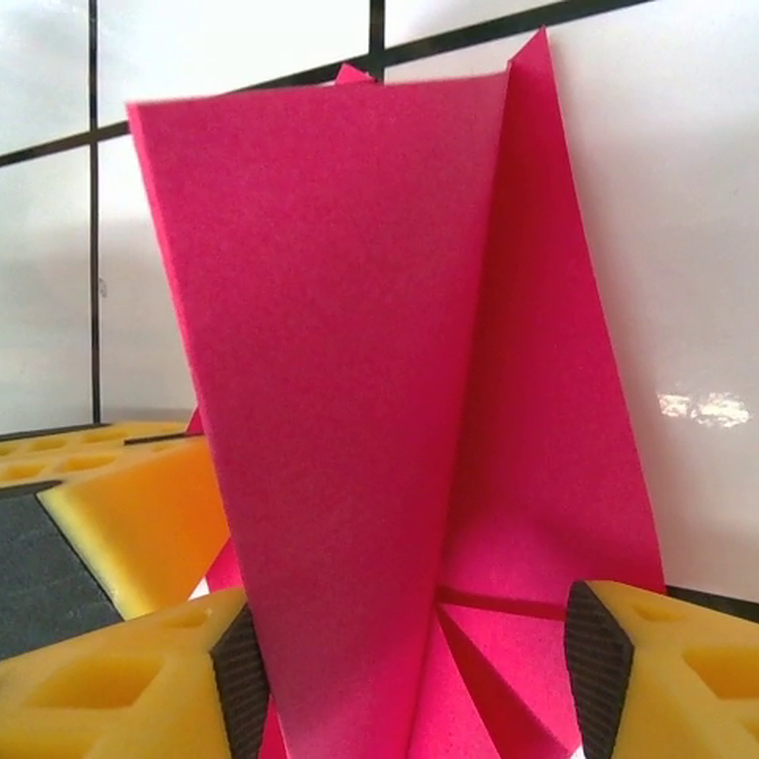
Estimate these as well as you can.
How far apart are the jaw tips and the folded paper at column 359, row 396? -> 3.6cm
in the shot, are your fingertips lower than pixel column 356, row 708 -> no
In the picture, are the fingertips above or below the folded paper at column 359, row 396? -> below
